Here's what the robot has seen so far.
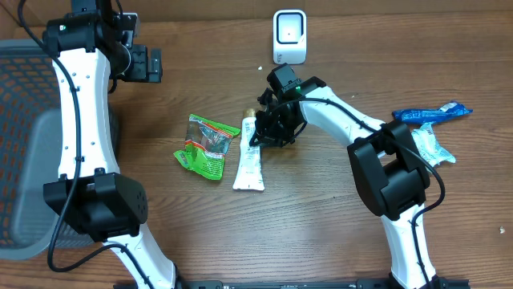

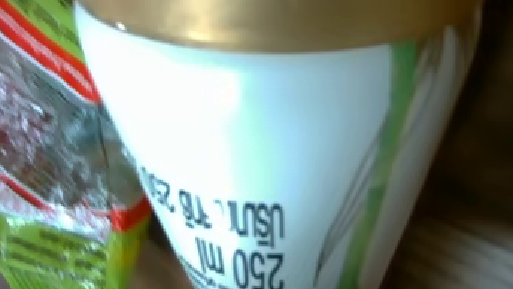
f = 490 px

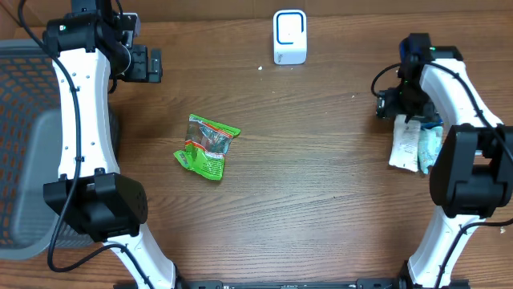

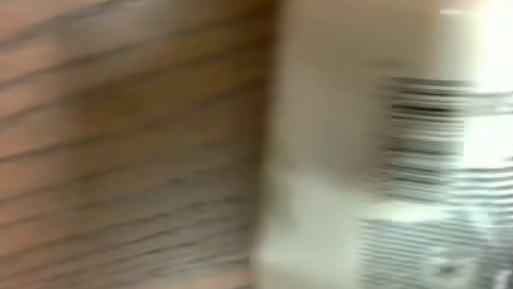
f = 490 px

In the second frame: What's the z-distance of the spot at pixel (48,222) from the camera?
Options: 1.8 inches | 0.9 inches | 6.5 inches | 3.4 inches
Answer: 6.5 inches
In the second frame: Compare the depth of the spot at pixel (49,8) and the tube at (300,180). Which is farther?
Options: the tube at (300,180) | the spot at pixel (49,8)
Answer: the spot at pixel (49,8)
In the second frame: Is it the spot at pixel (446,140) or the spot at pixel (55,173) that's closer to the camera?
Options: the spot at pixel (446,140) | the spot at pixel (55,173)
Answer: the spot at pixel (446,140)
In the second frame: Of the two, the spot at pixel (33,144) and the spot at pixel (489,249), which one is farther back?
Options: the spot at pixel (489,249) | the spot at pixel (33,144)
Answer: the spot at pixel (33,144)
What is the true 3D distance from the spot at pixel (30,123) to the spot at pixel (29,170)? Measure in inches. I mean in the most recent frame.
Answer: 0.5 inches
